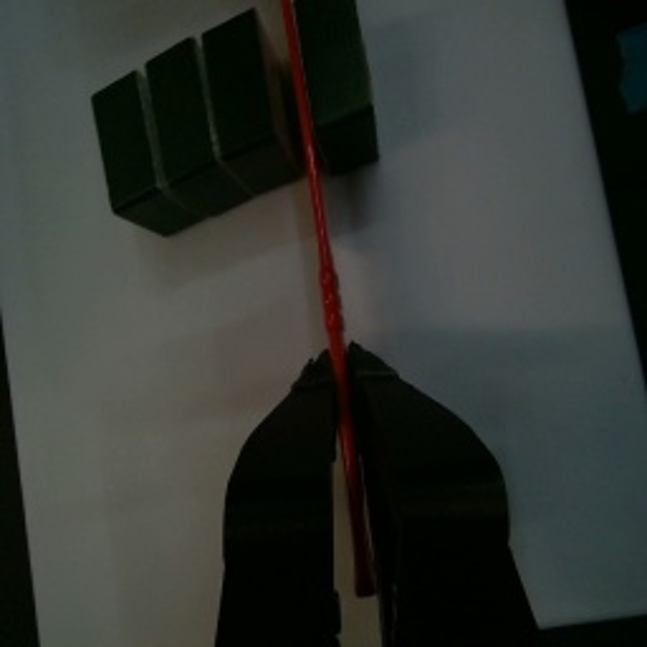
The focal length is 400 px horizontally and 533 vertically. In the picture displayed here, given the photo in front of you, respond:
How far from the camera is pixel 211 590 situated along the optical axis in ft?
0.57

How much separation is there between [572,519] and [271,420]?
4.87 inches

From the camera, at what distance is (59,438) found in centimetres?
19.3

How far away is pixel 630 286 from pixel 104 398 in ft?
0.74

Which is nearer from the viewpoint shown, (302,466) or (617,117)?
(302,466)

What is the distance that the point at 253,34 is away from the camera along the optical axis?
0.13 metres

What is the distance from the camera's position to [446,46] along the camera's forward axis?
16.1 centimetres

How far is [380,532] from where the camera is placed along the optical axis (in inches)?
4.14

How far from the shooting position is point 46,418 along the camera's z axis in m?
0.20

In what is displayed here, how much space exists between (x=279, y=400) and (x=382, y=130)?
0.10 meters

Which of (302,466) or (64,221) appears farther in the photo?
(64,221)

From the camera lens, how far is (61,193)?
19.7cm

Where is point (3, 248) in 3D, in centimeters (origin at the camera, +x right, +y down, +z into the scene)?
(-16.8, -2.9, 20.4)

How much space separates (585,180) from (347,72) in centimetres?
9.6

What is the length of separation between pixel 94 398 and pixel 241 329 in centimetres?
8.0

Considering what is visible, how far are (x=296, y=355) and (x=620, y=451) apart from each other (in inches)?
4.95

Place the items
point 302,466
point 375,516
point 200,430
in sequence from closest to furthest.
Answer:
1. point 302,466
2. point 375,516
3. point 200,430

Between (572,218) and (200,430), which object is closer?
(572,218)

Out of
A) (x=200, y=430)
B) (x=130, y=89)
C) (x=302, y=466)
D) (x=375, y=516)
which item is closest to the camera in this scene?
(x=302, y=466)

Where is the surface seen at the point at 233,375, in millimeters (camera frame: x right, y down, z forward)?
(-41, 17, 175)

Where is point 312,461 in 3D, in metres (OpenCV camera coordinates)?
(-0.003, 0.020, 0.078)

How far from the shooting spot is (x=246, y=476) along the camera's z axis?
2.92 inches

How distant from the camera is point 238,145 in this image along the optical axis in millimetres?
135
